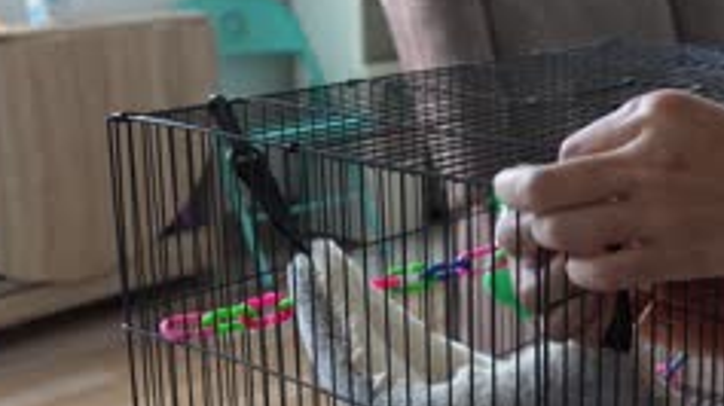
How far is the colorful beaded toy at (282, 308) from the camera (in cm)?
101.9
